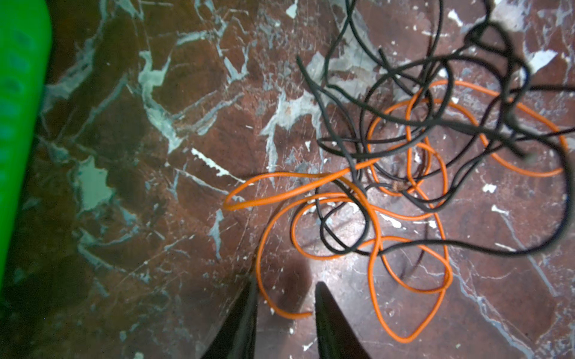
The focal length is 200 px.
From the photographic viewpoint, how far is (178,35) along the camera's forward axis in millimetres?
91

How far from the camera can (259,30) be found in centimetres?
9.6

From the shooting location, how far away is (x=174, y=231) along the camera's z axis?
94 mm

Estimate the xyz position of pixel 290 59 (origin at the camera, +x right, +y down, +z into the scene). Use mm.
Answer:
(2, -54, 98)

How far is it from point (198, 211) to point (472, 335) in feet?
0.56

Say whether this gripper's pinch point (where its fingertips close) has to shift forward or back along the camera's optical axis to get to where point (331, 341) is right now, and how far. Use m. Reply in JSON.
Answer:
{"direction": "back", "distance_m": 0.032}

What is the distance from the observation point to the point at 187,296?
0.316ft

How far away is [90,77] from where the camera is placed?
0.09 m

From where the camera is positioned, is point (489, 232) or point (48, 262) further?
point (489, 232)

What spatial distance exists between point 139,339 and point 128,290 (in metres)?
0.02

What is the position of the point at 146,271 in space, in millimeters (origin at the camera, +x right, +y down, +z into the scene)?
(-65, 40, 93)

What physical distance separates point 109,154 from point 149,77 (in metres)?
0.04

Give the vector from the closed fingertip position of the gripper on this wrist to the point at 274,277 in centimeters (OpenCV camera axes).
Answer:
(-0.5, -0.4, 0.8)

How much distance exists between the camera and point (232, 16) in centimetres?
9.4

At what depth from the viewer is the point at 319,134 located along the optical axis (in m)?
0.10

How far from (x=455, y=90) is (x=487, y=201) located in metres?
0.06

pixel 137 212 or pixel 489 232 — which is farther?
pixel 489 232

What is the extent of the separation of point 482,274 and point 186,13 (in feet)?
0.67

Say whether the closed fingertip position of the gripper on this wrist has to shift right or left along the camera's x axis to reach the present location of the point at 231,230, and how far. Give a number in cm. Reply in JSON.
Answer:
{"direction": "left", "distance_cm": 2.6}

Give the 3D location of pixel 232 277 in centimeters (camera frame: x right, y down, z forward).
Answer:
(-2.7, 4.5, 9.9)

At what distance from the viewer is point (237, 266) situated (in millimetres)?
99

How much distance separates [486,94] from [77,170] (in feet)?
0.69

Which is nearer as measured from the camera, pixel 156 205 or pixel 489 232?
pixel 156 205

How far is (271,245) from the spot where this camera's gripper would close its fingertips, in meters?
0.02

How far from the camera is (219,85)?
9.4 centimetres
